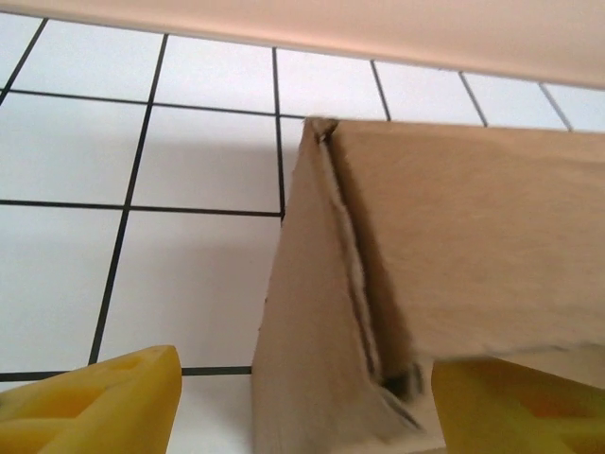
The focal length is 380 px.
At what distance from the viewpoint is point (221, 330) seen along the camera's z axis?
0.203m

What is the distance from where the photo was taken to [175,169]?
258mm

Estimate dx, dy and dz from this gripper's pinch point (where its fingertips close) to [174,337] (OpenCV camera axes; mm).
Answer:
(-68, 23, 103)

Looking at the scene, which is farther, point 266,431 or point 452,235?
point 266,431

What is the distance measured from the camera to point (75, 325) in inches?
7.52

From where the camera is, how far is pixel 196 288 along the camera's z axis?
213 millimetres

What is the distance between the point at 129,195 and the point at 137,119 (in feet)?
0.235

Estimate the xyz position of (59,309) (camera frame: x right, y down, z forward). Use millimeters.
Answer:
(-126, 42, 194)

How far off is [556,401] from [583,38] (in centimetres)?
50.3

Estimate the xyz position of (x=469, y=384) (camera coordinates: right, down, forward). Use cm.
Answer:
(3.4, 3.2, 7.6)

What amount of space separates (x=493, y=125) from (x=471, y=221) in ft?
1.160

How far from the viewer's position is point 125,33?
1.088 ft

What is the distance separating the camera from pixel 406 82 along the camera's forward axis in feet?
1.203

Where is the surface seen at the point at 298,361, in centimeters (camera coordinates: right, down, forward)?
(-0.1, 3.3, 9.4)

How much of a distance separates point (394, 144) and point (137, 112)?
0.860 ft

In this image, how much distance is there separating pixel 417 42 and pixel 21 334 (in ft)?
1.408

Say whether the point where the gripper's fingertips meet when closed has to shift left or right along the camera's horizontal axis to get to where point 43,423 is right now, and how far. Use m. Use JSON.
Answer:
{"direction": "left", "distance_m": 0.043}

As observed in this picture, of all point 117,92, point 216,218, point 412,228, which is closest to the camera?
point 412,228

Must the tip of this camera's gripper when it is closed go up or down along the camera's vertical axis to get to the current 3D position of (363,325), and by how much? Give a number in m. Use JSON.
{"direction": "up", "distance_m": 0.020}

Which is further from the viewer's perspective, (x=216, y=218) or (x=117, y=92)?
(x=117, y=92)

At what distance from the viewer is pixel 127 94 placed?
290 mm

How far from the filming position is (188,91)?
304 millimetres

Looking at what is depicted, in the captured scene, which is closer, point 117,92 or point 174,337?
point 174,337

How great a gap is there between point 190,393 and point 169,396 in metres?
0.106

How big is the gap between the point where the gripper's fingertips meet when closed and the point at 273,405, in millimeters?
46

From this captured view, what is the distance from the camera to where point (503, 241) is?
64 mm

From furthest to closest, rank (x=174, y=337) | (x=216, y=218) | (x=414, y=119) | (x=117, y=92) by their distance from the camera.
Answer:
(x=414, y=119)
(x=117, y=92)
(x=216, y=218)
(x=174, y=337)
